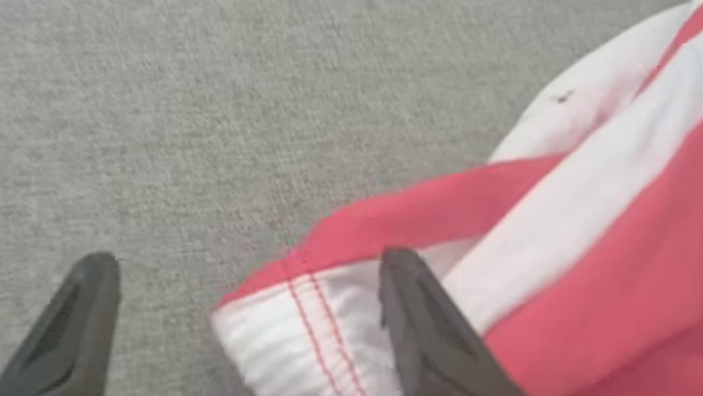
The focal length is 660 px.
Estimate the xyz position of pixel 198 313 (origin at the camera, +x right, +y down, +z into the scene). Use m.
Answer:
(-0.030, 0.023, 0.128)

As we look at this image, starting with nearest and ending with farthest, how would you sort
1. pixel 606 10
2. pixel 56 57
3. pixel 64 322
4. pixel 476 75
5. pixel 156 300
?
1. pixel 64 322
2. pixel 156 300
3. pixel 56 57
4. pixel 476 75
5. pixel 606 10

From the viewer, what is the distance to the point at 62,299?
86 millimetres

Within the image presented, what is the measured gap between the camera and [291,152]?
0.513 ft

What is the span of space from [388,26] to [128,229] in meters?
0.10

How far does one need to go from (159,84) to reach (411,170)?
64mm

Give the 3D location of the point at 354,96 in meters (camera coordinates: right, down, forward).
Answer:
(0.000, -0.026, 0.173)

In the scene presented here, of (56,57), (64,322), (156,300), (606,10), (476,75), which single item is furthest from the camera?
(606,10)

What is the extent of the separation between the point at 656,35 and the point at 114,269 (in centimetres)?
17.6

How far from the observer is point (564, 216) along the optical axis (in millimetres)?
127

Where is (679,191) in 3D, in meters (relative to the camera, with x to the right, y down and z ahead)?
(0.062, -0.001, 0.137)

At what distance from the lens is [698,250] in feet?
0.44

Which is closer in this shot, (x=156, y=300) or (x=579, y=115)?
(x=156, y=300)

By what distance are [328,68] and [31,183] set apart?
8.1 centimetres

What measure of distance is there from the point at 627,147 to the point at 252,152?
78 millimetres

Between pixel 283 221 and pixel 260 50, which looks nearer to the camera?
pixel 283 221

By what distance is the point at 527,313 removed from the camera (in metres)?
0.12

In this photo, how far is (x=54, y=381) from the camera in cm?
7.4

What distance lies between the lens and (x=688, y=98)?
155mm

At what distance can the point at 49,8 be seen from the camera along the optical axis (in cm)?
15.5

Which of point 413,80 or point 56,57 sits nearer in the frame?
point 56,57

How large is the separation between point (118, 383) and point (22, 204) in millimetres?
42

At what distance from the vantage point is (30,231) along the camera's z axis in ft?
0.41
